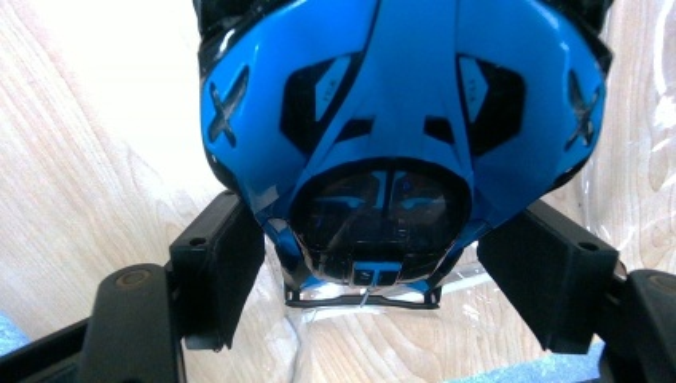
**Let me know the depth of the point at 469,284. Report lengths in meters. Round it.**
0.23 m

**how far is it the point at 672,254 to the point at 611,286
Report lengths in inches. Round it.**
10 in

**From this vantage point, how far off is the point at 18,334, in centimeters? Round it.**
22 cm

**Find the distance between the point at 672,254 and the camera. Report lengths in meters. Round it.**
0.24 m

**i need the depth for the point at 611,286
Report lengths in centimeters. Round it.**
7 cm

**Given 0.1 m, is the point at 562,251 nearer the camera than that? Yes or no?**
yes

